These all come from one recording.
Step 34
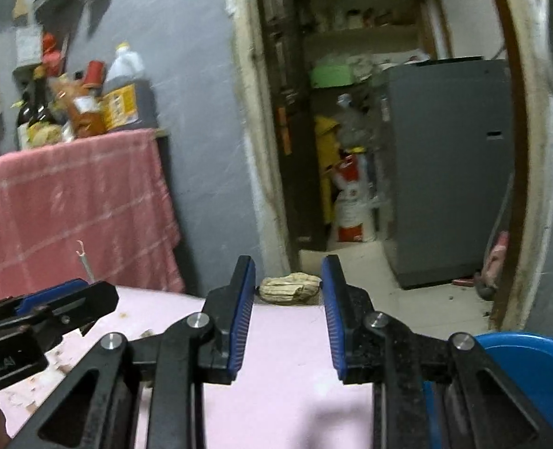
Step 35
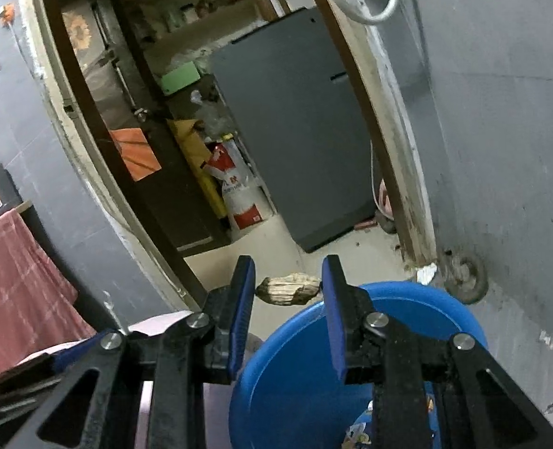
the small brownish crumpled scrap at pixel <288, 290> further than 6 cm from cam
Yep

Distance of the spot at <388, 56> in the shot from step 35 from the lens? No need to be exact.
54 cm

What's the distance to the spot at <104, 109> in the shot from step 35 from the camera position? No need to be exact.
123 cm

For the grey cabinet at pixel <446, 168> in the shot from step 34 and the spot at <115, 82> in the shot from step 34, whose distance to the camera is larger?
The grey cabinet at pixel <446, 168> in the shot from step 34

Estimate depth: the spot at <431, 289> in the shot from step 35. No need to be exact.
28 cm

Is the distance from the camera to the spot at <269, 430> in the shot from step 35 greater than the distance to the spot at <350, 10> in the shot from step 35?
Nope

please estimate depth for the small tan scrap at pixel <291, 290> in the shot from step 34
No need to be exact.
12 cm

